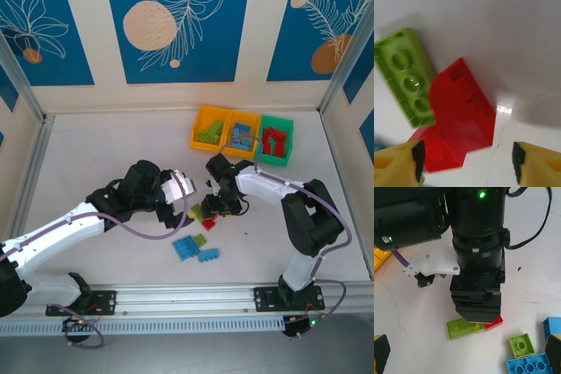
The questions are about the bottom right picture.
Compute the x-y correction (tool frame, no approach) needed to point the gripper at the small green brick at (522, 343). Give it in mm. Write numbers in words.
Answer:
Right by ninety-two millimetres; down by one hundred twenty-five millimetres.
How far to the side of the end effector does the long green brick at (463, 327) lie? Give it in mm. Write numbers in words.
Answer:
Left by two millimetres.
How far is the small green brick at (522, 343) in front of your fingers, counting only the gripper's forward direction? Give it in mm. Write numbers in words.
Answer:
One hundred eighteen millimetres.
What forward distance along the tool axis separates the fingertips from the long green brick at (463, 327)? Give it in mm. Write numbers in words.
Answer:
One hundred fifty-nine millimetres.
